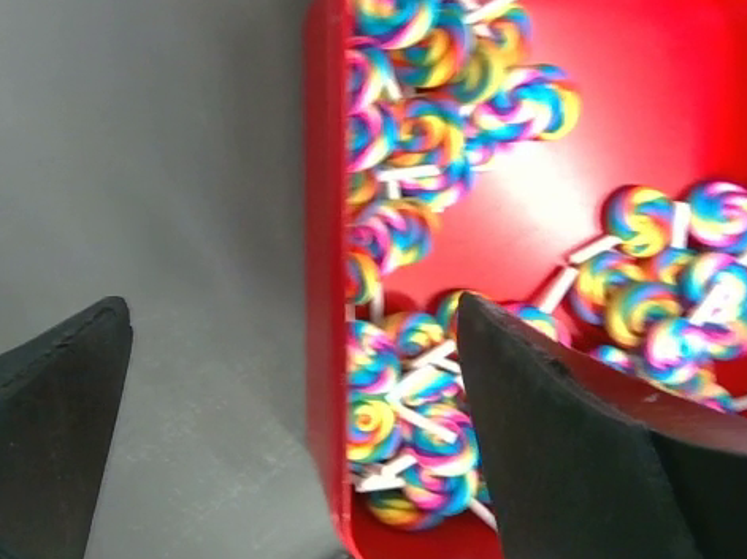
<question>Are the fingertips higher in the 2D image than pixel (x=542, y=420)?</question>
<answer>Yes.</answer>
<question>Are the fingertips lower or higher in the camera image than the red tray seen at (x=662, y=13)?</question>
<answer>In the camera image, the fingertips appear lower than the red tray seen at (x=662, y=13).</answer>
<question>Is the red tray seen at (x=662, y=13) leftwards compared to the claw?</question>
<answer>no</answer>
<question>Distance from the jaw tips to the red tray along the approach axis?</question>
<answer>Looks like 4.8 inches.</answer>
